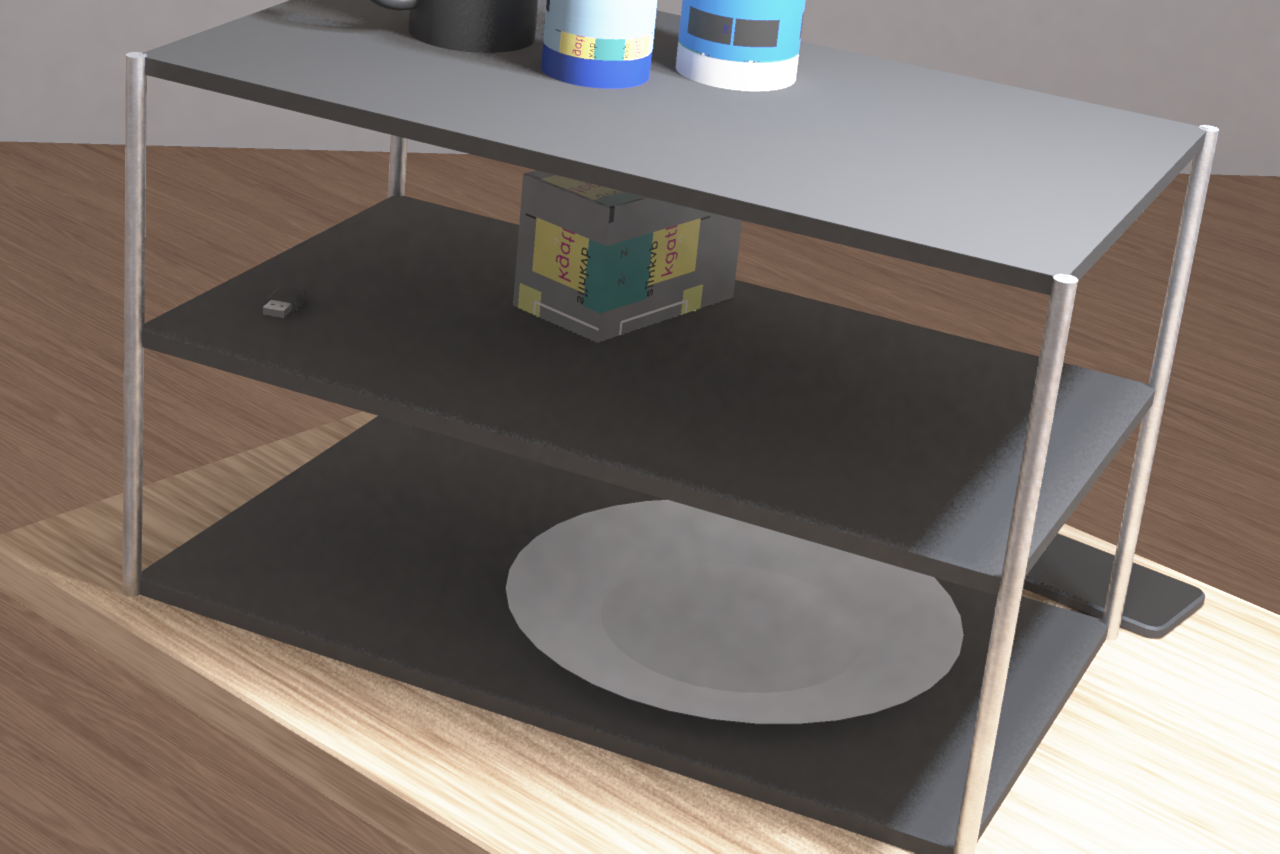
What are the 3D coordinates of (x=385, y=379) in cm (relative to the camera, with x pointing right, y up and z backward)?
(-13.3, 2.5, -127.8)

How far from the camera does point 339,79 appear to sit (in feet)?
4.066

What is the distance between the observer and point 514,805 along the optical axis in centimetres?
121.5

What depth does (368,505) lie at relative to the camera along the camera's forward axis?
4.846ft

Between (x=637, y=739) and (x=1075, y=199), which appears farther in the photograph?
(x=637, y=739)

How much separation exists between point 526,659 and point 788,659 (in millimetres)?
144

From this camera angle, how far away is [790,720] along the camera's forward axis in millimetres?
1260

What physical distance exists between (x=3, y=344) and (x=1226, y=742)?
116.26 inches

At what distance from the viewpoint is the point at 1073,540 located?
152.6cm

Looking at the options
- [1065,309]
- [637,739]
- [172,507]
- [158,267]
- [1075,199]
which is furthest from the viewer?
[158,267]

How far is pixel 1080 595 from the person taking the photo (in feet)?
4.788

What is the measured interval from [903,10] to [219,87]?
13.083 feet

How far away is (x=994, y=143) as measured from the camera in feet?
4.083

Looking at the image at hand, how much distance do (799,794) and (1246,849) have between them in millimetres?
229

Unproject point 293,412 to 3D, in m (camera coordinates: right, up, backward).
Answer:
(-0.539, 0.023, -3.816)

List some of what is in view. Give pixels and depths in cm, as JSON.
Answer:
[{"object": "box", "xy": [617, 257], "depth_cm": 133.5}]

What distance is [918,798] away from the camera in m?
1.238

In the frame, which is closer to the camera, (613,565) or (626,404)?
(626,404)
